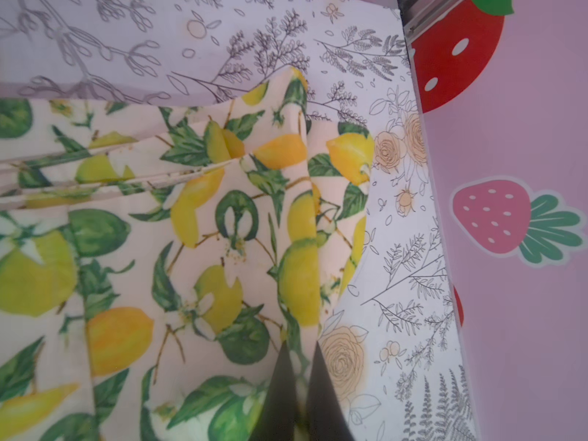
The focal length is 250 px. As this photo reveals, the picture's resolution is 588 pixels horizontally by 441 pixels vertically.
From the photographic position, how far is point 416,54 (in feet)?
0.849

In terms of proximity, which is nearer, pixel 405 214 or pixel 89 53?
pixel 89 53

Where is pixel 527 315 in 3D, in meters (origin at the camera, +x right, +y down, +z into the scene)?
(0.208, 0.079, 0.215)

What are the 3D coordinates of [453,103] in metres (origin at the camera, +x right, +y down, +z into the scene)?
(0.157, -0.107, 0.236)

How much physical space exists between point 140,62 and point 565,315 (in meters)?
0.333

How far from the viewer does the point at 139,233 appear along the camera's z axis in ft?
0.330

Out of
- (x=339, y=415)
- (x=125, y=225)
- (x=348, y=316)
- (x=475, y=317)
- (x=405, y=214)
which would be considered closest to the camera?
(x=339, y=415)

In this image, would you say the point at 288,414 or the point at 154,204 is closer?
the point at 288,414

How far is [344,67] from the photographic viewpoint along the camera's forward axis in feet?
0.575

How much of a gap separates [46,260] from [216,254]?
5.5cm

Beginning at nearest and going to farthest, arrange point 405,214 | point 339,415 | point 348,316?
point 339,415 → point 348,316 → point 405,214

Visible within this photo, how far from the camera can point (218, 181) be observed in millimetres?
114

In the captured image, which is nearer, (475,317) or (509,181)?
(509,181)

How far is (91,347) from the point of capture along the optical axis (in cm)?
9.0

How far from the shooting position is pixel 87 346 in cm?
9.0

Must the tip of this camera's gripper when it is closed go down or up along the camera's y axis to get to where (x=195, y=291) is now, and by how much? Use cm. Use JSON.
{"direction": "up", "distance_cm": 2.1}

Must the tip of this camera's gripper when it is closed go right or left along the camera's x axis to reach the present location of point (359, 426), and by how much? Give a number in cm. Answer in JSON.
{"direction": "right", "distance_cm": 4.0}

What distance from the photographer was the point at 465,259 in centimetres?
25.4

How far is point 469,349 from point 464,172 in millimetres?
179

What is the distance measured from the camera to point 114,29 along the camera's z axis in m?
0.117

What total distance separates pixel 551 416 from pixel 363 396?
19.1cm

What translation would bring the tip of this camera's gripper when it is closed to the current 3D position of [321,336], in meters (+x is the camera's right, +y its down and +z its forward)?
(0.014, 0.018, 0.058)

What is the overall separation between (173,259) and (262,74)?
11.0 centimetres

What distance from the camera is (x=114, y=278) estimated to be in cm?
9.5

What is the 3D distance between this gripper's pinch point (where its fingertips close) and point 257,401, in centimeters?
2.9

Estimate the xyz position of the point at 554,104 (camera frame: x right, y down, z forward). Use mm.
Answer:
(193, -80, 176)

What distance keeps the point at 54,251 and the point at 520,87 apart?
0.304 meters
